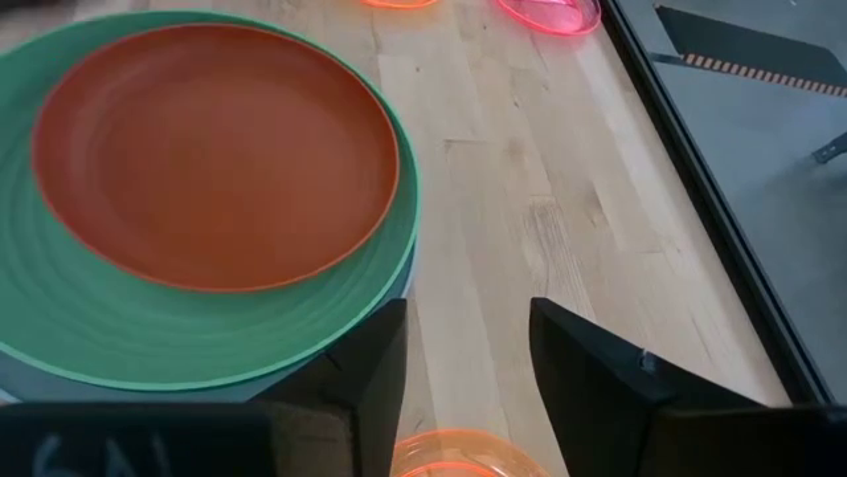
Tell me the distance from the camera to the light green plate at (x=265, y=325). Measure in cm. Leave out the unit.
22.1
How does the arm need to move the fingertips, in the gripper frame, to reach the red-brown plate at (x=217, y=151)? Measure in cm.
left by 13.3, then up by 1.7, then forward by 15.7
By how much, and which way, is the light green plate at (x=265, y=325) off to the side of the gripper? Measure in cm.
left by 9.3
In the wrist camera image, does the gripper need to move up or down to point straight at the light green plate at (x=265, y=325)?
down
